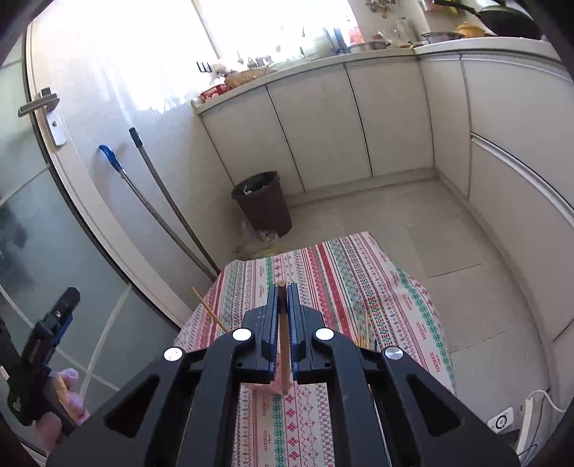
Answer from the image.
How broad is the dark bin at x=264, y=206? (in mm) -> 218
What's the spatial distance between the cloth at x=345, y=278 and the basket at x=218, y=89? (in mm) -> 1184
From the camera, how far is the dark bin at x=264, y=206? (in mm) -> 1050
Tell me how far into the scene the basket at x=218, y=89 sits, measured from the camera. (in mm) -> 1014
